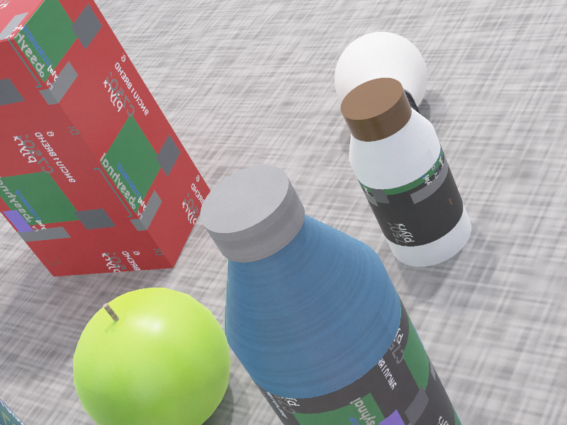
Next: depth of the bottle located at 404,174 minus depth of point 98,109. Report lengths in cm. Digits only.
-7.2
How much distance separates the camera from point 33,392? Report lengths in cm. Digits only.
50.8
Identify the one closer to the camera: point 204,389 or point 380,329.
point 380,329
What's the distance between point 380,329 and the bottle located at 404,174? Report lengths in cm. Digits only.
13.6
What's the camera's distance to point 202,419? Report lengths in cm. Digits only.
41.8
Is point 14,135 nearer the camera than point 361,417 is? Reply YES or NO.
NO
